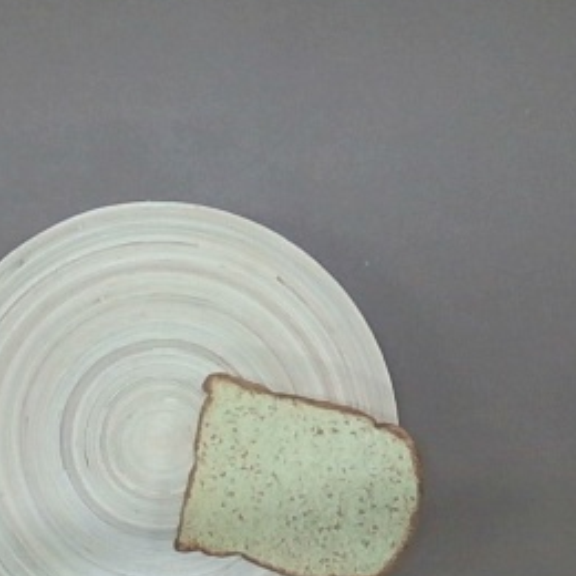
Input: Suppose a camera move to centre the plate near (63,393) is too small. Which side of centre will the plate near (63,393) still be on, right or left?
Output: Left
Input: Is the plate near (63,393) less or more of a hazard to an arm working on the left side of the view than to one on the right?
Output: More
